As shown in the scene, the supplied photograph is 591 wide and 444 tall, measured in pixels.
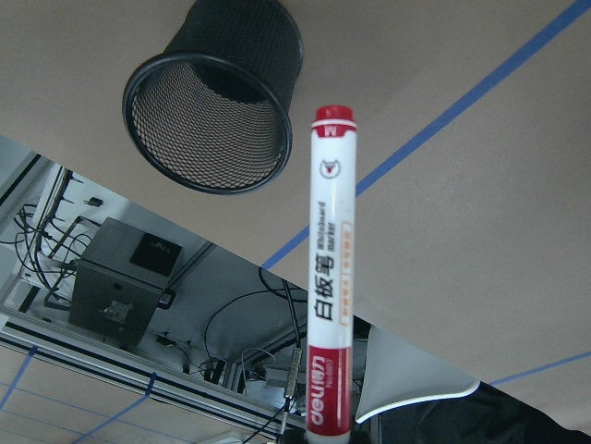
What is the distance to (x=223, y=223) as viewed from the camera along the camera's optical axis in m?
0.43

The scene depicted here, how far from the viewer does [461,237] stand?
1.351 ft

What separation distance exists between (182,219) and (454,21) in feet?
0.98

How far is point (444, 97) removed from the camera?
0.31 m

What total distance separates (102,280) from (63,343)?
625 mm

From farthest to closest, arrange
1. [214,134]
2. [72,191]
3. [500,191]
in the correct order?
[72,191], [500,191], [214,134]

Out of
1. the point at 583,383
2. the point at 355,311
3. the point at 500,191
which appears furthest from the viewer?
the point at 583,383

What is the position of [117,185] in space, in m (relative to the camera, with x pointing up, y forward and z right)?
(0.037, 0.411, -0.170)

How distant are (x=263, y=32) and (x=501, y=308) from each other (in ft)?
1.34

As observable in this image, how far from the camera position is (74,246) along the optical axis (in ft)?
5.58

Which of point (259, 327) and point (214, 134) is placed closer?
point (214, 134)

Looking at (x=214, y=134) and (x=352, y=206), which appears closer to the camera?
(x=352, y=206)

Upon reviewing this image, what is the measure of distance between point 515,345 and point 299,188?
0.37 metres

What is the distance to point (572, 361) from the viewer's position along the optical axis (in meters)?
0.56

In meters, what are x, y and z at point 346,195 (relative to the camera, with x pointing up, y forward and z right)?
(0.008, 0.118, 0.014)

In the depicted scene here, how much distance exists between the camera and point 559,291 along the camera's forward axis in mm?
457

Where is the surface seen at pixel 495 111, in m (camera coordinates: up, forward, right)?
(0.082, 0.312, 0.145)

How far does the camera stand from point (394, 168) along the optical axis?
0.36 metres

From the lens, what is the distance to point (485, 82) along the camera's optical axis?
0.30 m

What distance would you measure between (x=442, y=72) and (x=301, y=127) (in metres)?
0.11

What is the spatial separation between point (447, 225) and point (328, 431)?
317 millimetres

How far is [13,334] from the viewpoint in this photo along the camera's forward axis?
843mm

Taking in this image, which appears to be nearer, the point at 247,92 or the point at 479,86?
the point at 479,86
